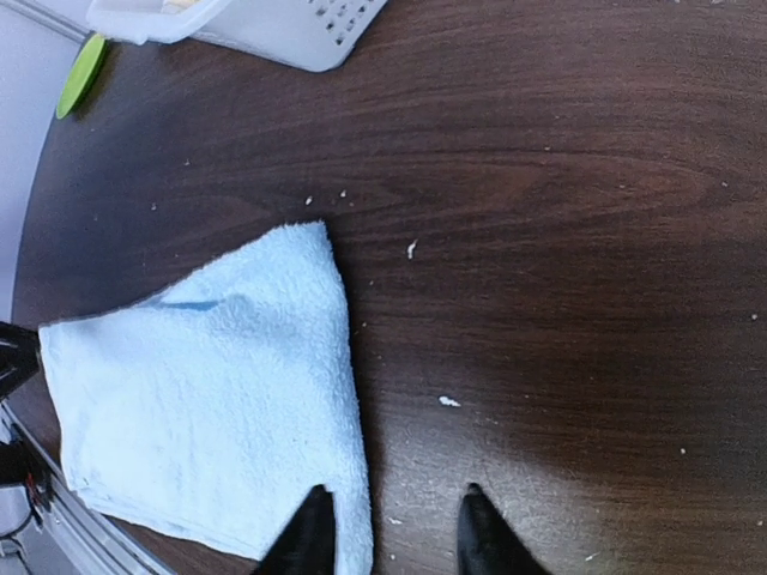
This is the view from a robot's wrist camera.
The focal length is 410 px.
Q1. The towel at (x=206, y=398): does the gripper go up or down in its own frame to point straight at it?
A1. Down.

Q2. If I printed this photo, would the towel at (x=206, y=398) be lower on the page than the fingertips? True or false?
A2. False.

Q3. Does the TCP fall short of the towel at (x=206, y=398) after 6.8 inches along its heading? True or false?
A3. False.

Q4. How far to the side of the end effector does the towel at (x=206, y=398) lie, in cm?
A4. Left by 10.6 centimeters.

